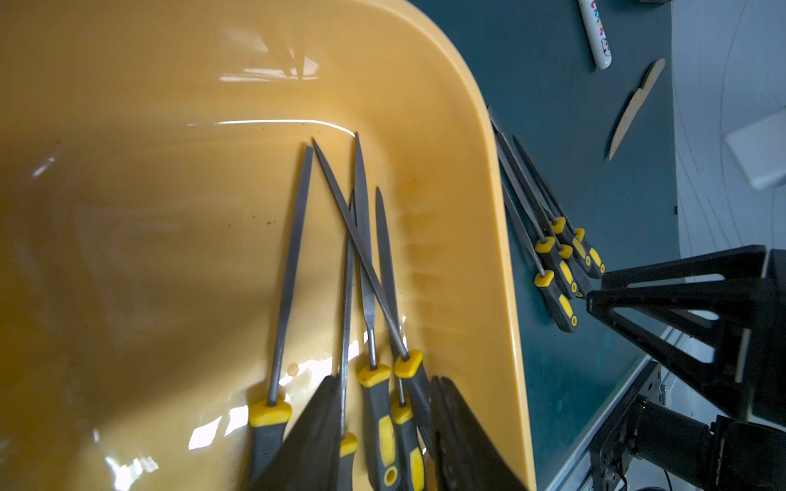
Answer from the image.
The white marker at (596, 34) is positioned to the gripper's right.
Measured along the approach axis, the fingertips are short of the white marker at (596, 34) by 25.8 centimeters.
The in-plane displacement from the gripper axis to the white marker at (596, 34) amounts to 20.0 centimeters right and 13.4 centimeters up.
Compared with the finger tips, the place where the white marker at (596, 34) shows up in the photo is higher.
